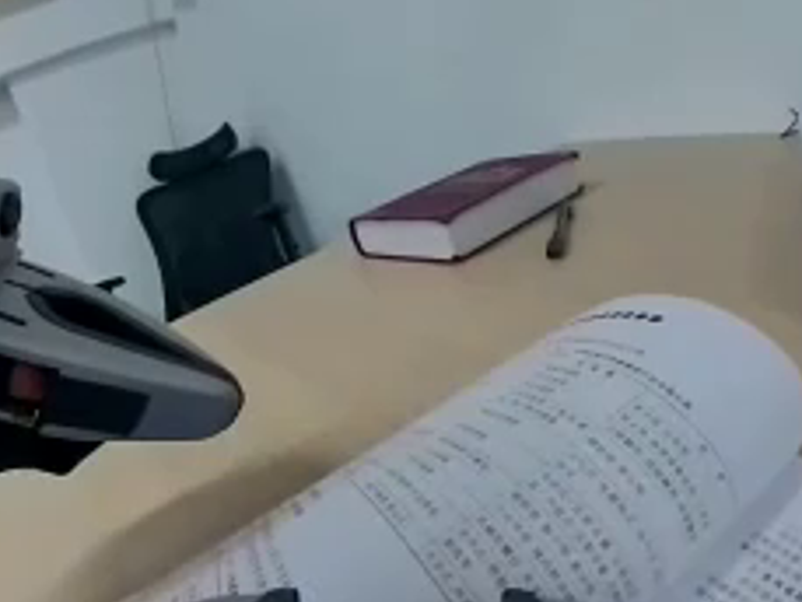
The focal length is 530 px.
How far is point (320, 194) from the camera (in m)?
1.67
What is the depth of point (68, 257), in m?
1.77
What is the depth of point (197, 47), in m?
1.80
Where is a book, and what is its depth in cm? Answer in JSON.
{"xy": [481, 204], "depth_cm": 47.0}
